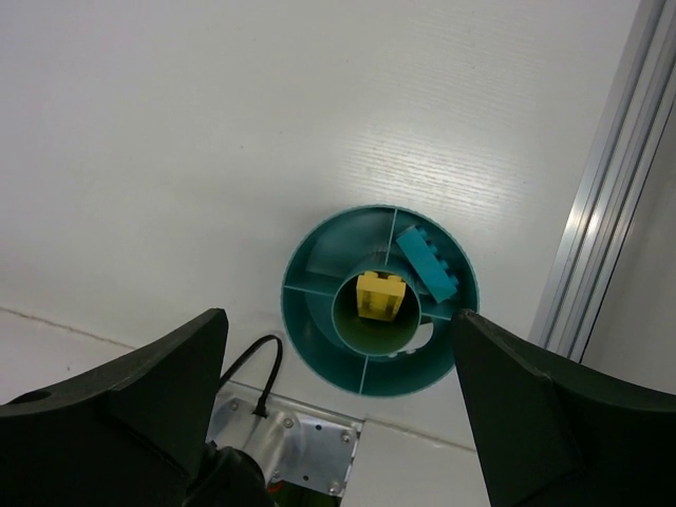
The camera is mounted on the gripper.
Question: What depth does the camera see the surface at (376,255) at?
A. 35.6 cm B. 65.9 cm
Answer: A

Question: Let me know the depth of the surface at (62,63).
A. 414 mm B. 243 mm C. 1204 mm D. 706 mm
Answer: A

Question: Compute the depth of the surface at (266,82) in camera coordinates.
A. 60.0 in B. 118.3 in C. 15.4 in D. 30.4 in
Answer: C

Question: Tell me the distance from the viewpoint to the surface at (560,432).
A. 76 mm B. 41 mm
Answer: A

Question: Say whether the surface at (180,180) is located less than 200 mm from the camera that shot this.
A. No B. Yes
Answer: A

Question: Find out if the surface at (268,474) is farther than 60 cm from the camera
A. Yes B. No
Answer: B

